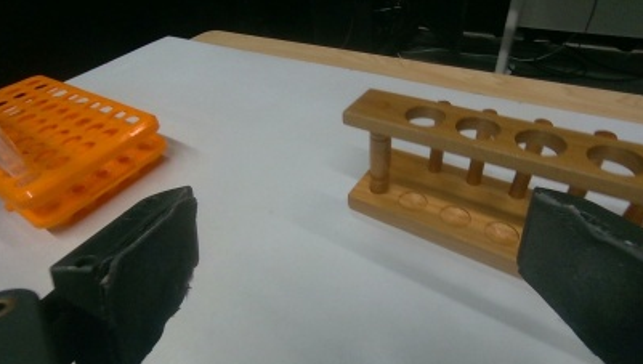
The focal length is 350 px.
Camera distance of pixel <145, 332> in millimetres? A rough figure will do.
=> 65 mm
Camera distance of pixel <337, 140> in millimetres? A rough figure will do.
=> 339 mm
Camera distance of pixel <273, 101> in millimetres? A rough figure will do.
=> 410 mm
Camera distance of pixel <526, 262> in millimetres? A rough figure will do.
=> 82 mm
Camera distance of pixel <76, 28> in millimetres? A rough figure will do.
=> 1061 mm
Camera distance of pixel <262, 122> in millimetres? A rough figure will do.
=> 378 mm
